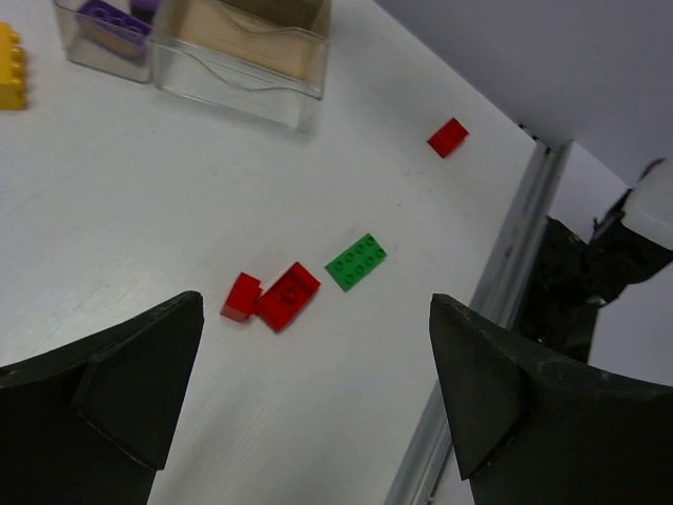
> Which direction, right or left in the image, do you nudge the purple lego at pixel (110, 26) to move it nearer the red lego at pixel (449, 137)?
Right
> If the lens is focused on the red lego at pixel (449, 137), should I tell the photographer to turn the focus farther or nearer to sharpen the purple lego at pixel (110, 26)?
Nearer
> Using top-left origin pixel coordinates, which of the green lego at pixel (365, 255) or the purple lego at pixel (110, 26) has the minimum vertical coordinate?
The purple lego
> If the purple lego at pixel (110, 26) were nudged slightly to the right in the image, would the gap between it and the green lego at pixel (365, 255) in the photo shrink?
Yes
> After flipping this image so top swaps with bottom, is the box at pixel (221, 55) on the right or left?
Left
